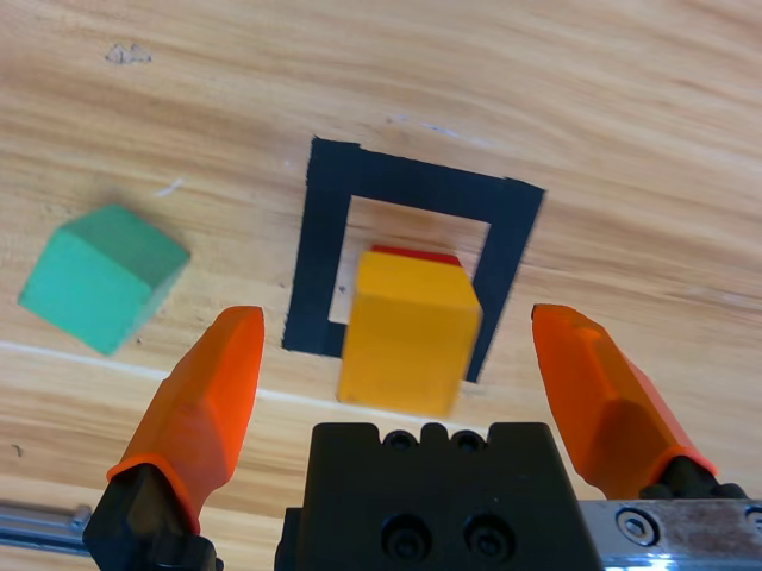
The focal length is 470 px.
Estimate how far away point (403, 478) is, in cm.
7.2
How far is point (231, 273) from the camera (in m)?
0.219
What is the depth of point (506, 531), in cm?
6.6
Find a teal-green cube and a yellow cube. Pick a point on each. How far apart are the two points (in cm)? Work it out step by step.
Teal-green cube: pixel (107, 268), depth ≈ 17.5 cm
Yellow cube: pixel (417, 309), depth ≈ 13.9 cm
Gap in the image plane ≈ 11.5 cm
Depth gap = 17.5 - 13.9 = 3.6 cm
Total distance = √(gap in the image plane² + depth gap²) = √(11.5² + 3.6²) = 12.1 cm
